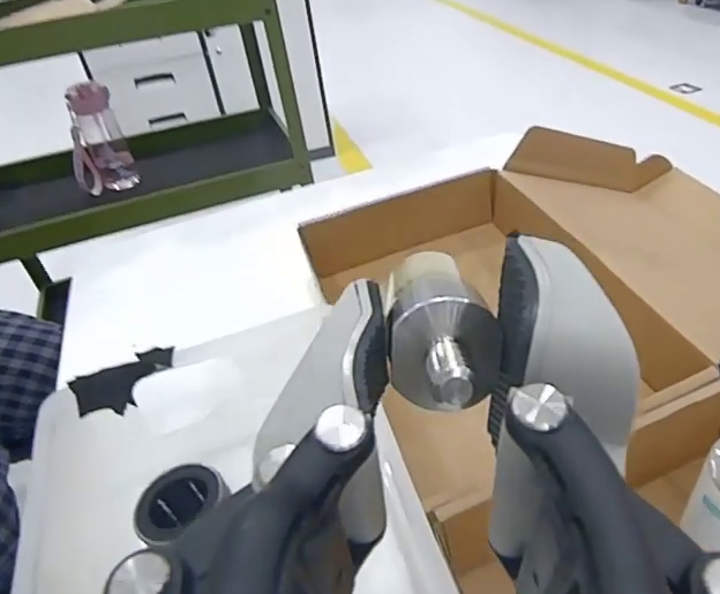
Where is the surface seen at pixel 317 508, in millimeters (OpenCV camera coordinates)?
(-7, 31, 84)

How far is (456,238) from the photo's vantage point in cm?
58.5

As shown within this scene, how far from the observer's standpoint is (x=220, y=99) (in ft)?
6.60

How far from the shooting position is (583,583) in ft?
0.22

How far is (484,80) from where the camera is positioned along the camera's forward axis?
261.6 cm

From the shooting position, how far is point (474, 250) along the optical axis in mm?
564

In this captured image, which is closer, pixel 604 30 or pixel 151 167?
pixel 151 167

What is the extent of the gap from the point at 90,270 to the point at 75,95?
653 millimetres

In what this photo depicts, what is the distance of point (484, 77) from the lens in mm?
2640

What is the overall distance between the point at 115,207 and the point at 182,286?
0.54 m

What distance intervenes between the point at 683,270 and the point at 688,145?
1.80 meters

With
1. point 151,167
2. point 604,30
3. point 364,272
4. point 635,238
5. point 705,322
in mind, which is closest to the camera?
point 705,322

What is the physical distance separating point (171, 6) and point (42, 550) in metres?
0.85

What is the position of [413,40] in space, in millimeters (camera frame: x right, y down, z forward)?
(284, -1498, 3205)

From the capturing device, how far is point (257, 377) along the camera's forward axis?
412 mm

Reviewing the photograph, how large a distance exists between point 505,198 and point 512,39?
2.95m

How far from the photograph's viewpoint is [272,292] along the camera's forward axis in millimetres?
582

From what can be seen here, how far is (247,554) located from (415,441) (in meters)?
0.35

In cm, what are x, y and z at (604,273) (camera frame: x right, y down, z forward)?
(19.1, -1.7, 42.0)

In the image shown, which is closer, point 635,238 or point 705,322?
point 705,322

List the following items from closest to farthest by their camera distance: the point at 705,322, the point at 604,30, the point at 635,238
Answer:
the point at 705,322 → the point at 635,238 → the point at 604,30

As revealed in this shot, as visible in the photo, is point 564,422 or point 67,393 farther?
point 67,393

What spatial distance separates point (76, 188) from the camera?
4.074ft
